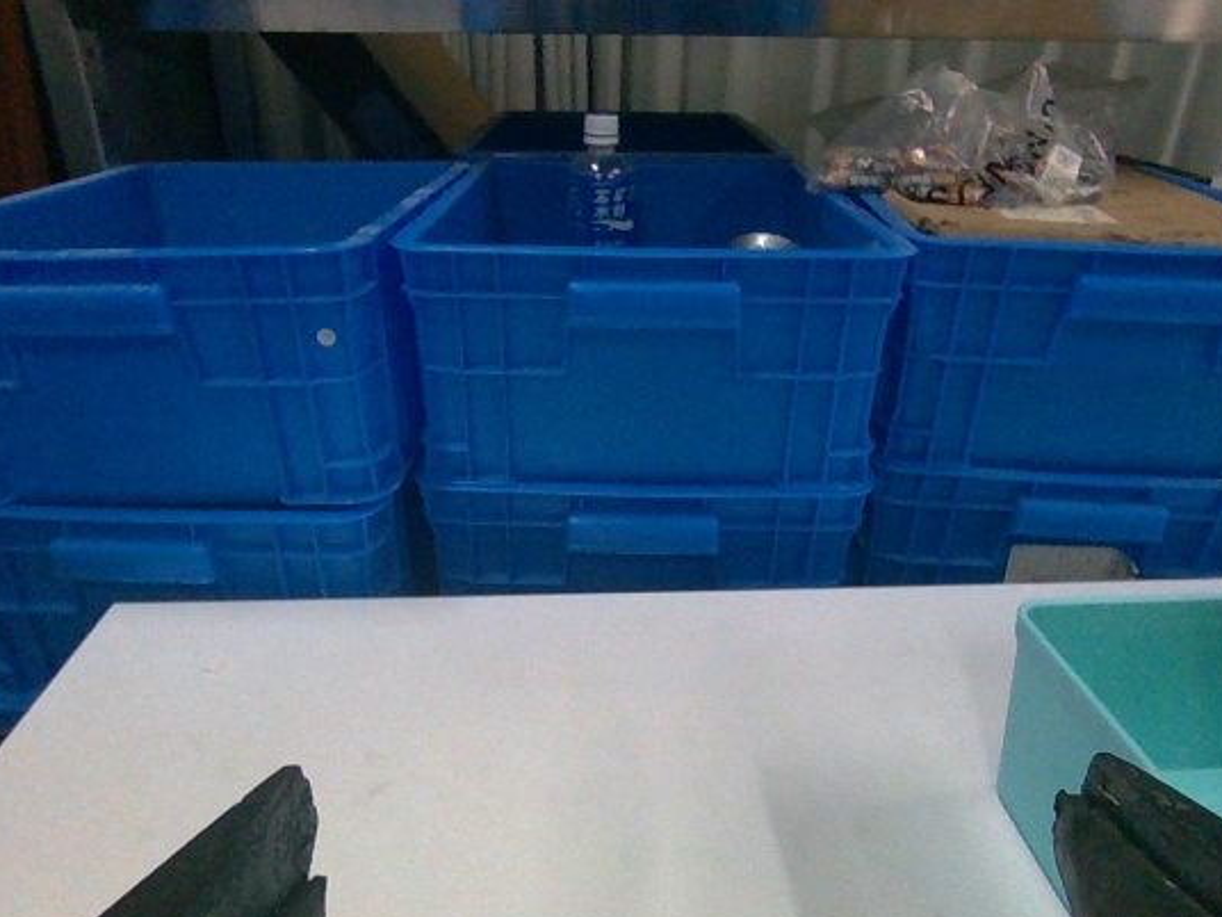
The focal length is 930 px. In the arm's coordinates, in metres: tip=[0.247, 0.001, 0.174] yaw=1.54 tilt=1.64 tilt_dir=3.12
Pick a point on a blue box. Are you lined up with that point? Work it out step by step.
Blue box: at (1145, 685)
Going straight down, the gripper lands: below the image
Gap right in the image ≈ 0.241 m
Gap up in the image ≈ 0.279 m
Image right, in the arm's axes = (cos(yaw), sin(yaw)) = (cos(1.54), sin(1.54)) = (0.031, 1.000)
Image up, in the arm's axes = (-sin(yaw), cos(yaw)) = (-1.000, 0.031)
Move = gap right × image right + gap up × image up = 0.241 × (0.031, 1.000) + 0.279 × (-1.000, 0.031) = (-0.272, 0.250) m
New position = tip + move = (0.247, 0.001) + (-0.272, 0.250) = (-0.025, 0.251) m
Distance to move = √((-0.272)² + 0.250²) = 0.369 m
Lined up (within 0.02 m)? 0.369 ≥ 0.02, so no
